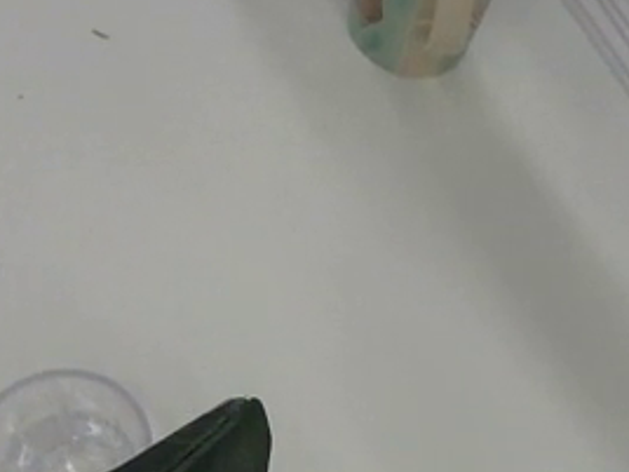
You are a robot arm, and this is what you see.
**Question:** What's the length of the vector from the surface at column 367, row 311 to the surface at column 181, row 217? Tell me briefly.
**Answer:** About 4.1 inches, straight-line.

**Question:** how far away is the surface at column 280, row 17 from the camera in this shot
Tell me briefly.
**Answer:** It's about 22.1 inches away.

**Question:** dist the surface at column 256, row 174 to the surface at column 489, row 395? Tell me briefly.
**Answer:** It comes to 6.7 inches.

**Question:** Can you tell how far the surface at column 181, row 217 is from the camera? Tell me briefly.
**Answer:** 19.1 inches or so.

**Question:** Give me the depth of the surface at column 214, row 423. Tell me briefly.
**Answer:** Roughly 5.1 inches.

**Question:** Could you estimate how far the surface at column 529, row 372 is from the camera? Tell me briefly.
**Answer:** The camera is 18.0 inches from the surface at column 529, row 372.

**Question:** What distance separates the surface at column 367, row 311 from the camera? Tell me briefly.
**Answer:** Approximately 18.4 inches.

**Question:** Check whether the distance from the camera to the surface at column 489, row 395 is below 9 inches. (yes/no)
**Answer:** No.

